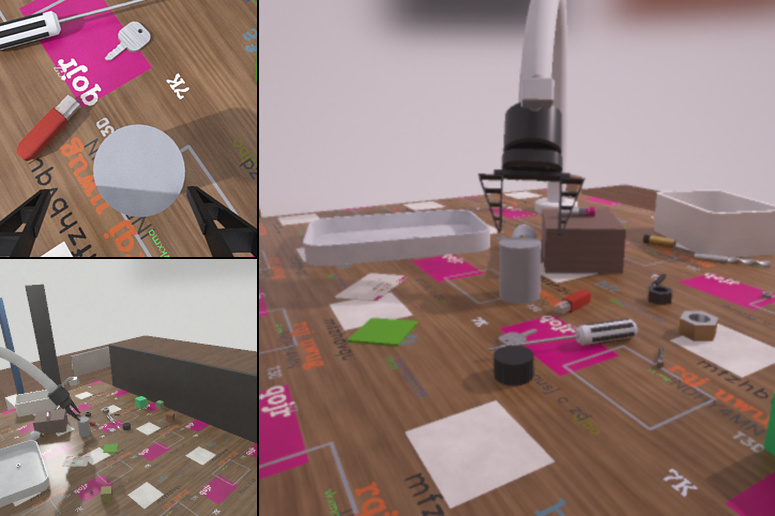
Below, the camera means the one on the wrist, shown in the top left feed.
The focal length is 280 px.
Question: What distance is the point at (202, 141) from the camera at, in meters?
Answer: 0.220

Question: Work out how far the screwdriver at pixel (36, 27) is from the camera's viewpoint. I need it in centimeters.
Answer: 21.1

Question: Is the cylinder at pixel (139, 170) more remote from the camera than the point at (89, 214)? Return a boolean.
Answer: False

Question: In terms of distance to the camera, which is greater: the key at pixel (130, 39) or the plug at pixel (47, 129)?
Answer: key

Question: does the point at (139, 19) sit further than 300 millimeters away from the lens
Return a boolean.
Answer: False

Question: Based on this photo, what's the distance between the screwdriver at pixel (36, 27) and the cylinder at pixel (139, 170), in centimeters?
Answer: 14.1

